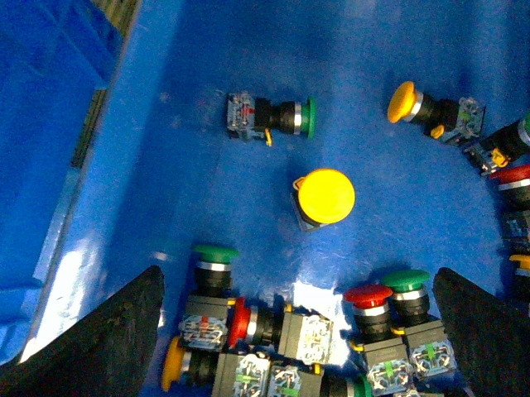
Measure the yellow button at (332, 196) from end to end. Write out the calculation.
Physical span ~ 3.6 cm
Edges: (297, 196), (354, 196)
Apparent span = 354 - 297 = 57 px
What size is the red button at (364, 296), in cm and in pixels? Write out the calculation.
Physical span ~ 3.4 cm
Edges: (345, 300), (392, 292)
Apparent span = sqrt((392 - 345)**2 + (300 - 292)**2) = 48 px
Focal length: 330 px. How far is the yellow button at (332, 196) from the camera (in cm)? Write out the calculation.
Depth = focal length * physical span / apparent span = 330 * 3.6 / 57 = 20.8 cm
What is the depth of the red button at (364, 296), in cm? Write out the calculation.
Depth = focal length * physical span / apparent span = 330 * 3.4 / 48 = 23.4 cm
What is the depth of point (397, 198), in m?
0.283
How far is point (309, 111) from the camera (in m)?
0.261
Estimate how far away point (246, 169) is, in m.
0.278
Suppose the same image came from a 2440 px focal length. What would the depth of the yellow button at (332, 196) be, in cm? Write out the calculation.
Depth = focal length * physical span / apparent span = 2440 * 3.6 / 57 = 154.1 cm
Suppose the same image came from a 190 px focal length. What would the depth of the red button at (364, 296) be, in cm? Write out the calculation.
Depth = focal length * physical span / apparent span = 190 * 3.4 / 48 = 13.5 cm
